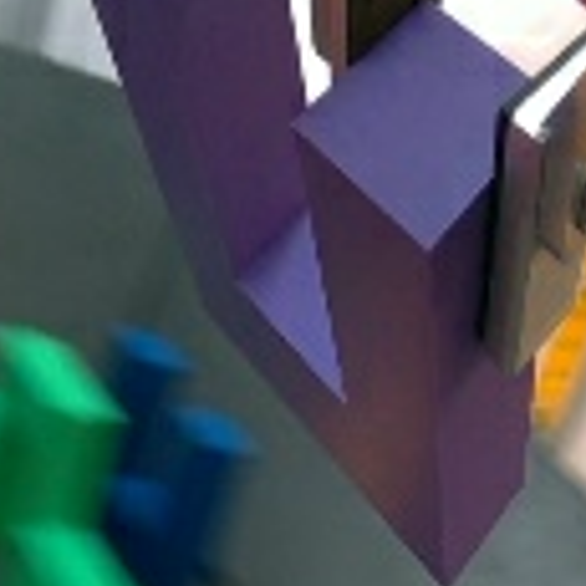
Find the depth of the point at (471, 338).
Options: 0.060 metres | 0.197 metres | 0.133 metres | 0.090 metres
0.133 metres
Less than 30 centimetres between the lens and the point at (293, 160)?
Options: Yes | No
Yes
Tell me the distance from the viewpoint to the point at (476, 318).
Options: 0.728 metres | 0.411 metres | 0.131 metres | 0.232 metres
0.131 metres
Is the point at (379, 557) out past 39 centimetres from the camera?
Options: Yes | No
Yes
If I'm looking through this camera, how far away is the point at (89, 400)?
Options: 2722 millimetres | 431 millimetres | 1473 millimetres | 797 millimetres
431 millimetres
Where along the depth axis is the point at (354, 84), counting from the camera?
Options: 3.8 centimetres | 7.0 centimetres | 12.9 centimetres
12.9 centimetres
